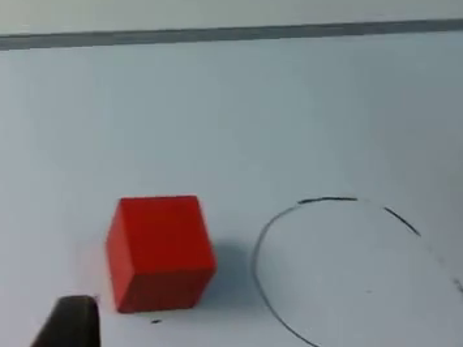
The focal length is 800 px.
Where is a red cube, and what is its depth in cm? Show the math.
Pixel: (161, 252)
Endpoints: (157, 198), (165, 309)
Size in pixels = sqrt((165 - 157)^2 + (309 - 198)^2) = 111 px
Physical size: about 6.6 cm
Depth = focal length * physical size / size in pixels = 800 * 6.6 / 111 = 47.6 cm
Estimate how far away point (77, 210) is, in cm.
51.2
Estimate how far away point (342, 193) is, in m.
0.565
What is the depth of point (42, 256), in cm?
48.3
